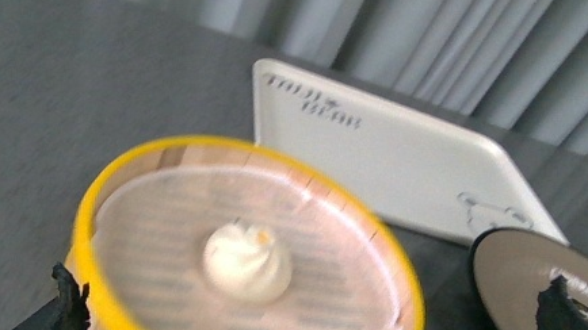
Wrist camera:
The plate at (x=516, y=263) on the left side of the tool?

No.

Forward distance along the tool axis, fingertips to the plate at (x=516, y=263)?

31.0 centimetres or so.

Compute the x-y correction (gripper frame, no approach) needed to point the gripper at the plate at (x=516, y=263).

Move 22.4 centimetres right and 22.3 centimetres down.

